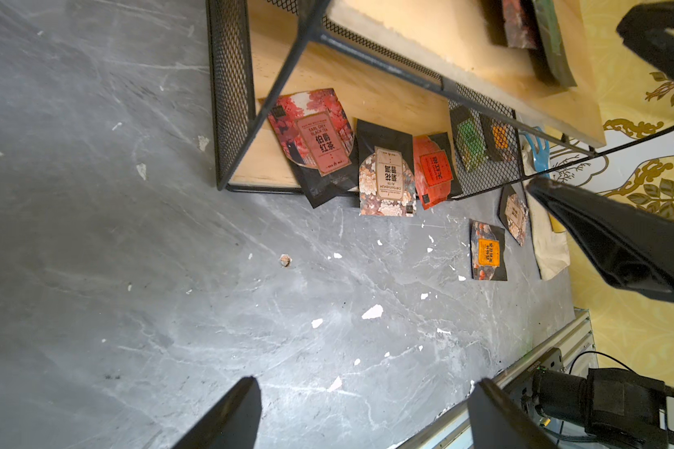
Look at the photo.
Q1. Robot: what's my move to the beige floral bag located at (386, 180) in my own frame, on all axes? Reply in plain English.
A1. To get to the beige floral bag located at (386, 180): 2.7 centimetres right, 1.0 centimetres up and 21.6 centimetres forward.

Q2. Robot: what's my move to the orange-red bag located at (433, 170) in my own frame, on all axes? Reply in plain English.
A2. To get to the orange-red bag located at (433, 170): 8.8 centimetres right, 0.7 centimetres up and 26.6 centimetres forward.

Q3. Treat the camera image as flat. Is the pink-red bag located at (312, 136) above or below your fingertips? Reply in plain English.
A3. In the camera image, the pink-red bag located at (312, 136) is above the fingertips.

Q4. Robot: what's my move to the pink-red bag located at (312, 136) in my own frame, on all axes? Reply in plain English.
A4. To get to the pink-red bag located at (312, 136): 4.2 centimetres left, 5.4 centimetres up and 18.8 centimetres forward.

